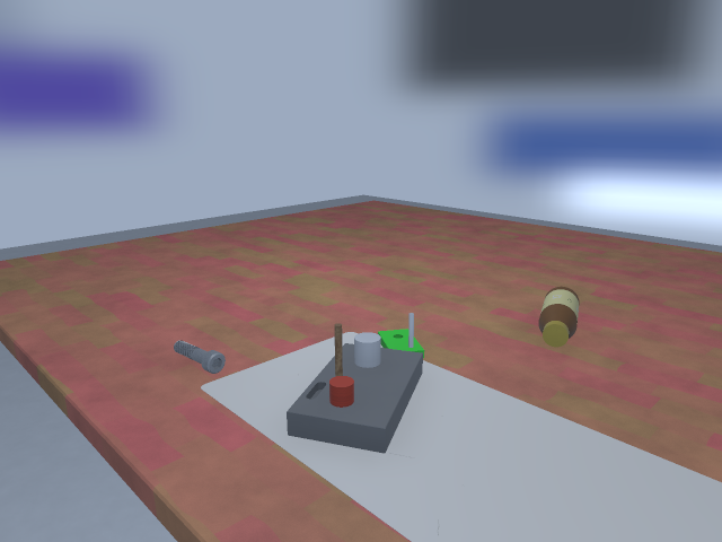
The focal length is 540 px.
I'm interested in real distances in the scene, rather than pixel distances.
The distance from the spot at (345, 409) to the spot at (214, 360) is 7.9 in.
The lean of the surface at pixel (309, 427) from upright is 0 degrees.
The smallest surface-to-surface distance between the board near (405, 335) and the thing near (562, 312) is 5.9 in.
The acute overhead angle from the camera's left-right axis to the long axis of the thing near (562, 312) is 67 degrees.
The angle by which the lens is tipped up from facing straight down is 74 degrees.
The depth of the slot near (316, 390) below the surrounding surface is 0.3 in.
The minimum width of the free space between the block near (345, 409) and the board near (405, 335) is 0.7 in.
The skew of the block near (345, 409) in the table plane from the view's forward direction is 18 degrees.
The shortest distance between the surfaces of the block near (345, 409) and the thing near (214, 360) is 4.9 in.
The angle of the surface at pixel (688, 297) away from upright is 90 degrees.
